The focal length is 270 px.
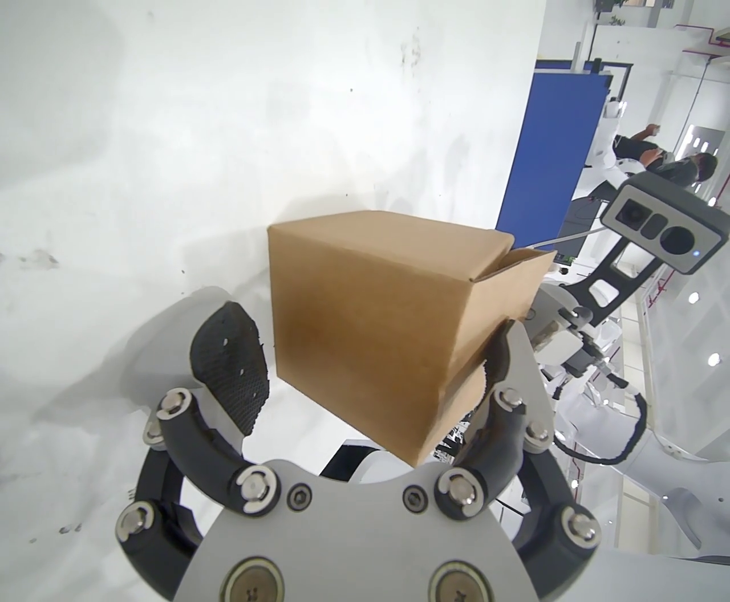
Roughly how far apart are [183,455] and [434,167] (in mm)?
240

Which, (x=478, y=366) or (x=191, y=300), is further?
(x=478, y=366)

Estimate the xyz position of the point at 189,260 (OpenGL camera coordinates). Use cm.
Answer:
(-5.4, 1.6, -8.7)

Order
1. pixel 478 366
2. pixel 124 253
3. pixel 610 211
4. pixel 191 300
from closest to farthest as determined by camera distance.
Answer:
pixel 124 253, pixel 191 300, pixel 478 366, pixel 610 211

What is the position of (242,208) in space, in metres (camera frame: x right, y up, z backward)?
(-0.040, 0.036, -0.096)

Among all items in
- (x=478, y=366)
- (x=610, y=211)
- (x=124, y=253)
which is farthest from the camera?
(x=610, y=211)

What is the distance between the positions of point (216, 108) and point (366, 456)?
1.660 feet

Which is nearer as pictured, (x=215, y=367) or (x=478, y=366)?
(x=215, y=367)

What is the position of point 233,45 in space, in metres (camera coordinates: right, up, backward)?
(-0.036, 0.077, -0.075)

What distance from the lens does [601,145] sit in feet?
5.172

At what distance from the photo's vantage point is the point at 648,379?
4.974 metres

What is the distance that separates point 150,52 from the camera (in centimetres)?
6.0

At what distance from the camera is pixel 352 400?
0.373ft

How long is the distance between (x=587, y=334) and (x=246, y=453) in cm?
21.3

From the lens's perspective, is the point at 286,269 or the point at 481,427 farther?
the point at 286,269

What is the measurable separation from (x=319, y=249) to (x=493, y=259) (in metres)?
0.059

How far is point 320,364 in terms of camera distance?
11.7 cm

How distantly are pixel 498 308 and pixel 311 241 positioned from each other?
0.072 meters

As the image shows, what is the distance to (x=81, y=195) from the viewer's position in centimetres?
6.0

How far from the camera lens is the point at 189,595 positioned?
4.4 centimetres

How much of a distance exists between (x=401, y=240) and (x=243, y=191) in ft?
0.193

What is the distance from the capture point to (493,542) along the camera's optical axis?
0.052 metres

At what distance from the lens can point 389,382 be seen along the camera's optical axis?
0.325 ft
